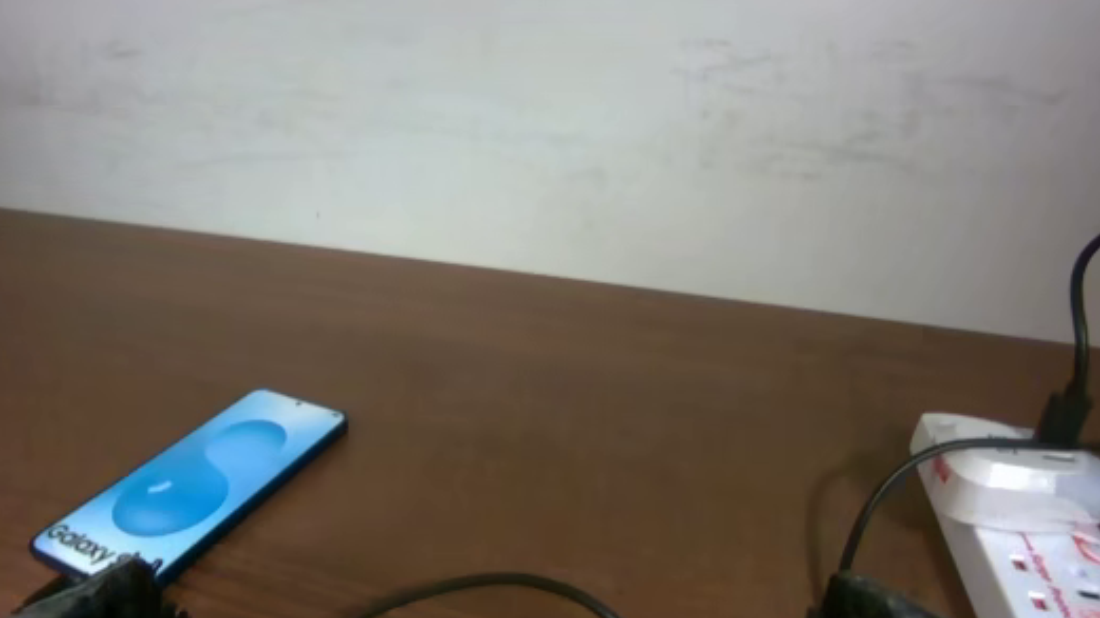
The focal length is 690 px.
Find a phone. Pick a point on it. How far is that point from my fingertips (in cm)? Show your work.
Where the fingertips would meet: pixel (492, 599), depth ≈ 9.5 cm
Phone: pixel (169, 509), depth ≈ 34.1 cm
Ahead = object depth - fingertip depth = 34.1 - 9.5 = 24.6 cm
Right of the fingertips ≈ -16.2 cm
Down from the fingertips ≈ 4.6 cm
Distance = √(ahead² + right² + down²) = √(24.6² + (-16.2)² + 4.6²) = 29.8 cm
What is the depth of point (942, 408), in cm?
46.1
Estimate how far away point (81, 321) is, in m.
0.531
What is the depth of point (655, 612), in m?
0.304
